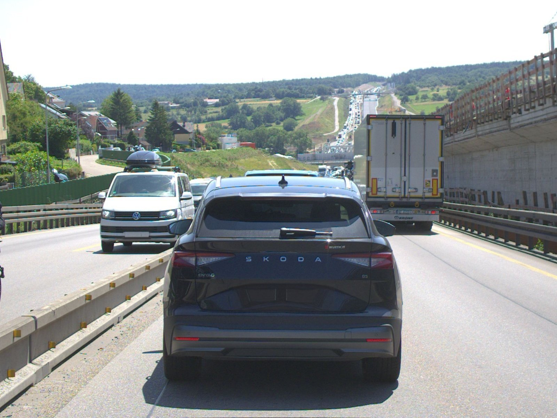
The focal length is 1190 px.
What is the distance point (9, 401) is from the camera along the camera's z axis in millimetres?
8029

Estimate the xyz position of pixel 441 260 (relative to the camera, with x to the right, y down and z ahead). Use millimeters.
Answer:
(3433, 1075, 25084)

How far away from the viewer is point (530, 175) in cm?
5247

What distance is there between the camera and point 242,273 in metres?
8.05

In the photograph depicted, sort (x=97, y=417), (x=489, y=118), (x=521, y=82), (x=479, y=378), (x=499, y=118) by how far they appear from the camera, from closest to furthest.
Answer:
(x=97, y=417) → (x=479, y=378) → (x=521, y=82) → (x=499, y=118) → (x=489, y=118)

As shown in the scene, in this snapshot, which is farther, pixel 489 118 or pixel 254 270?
pixel 489 118

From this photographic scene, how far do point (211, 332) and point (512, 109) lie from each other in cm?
4191

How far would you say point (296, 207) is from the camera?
27.6 feet

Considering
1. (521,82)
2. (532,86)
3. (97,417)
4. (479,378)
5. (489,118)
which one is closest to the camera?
(97,417)

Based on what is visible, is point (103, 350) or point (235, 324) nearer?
point (235, 324)

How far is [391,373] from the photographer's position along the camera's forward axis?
8.74 m

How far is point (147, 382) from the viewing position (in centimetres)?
943

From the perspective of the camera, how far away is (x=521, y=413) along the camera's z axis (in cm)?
811

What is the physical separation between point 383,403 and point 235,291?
1370mm

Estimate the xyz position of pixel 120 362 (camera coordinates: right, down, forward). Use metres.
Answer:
(-1.38, 1.33, 10.41)

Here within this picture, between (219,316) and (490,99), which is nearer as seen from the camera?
(219,316)

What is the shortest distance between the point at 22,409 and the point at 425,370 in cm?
355

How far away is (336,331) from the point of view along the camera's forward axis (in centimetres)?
814

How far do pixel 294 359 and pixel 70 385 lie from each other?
6.73ft

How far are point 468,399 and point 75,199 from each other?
48.6 m

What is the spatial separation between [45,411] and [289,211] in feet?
7.12

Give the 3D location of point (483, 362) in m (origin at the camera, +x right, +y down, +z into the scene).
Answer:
(1.81, 1.34, 10.54)

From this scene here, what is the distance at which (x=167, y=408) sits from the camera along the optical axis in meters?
8.22
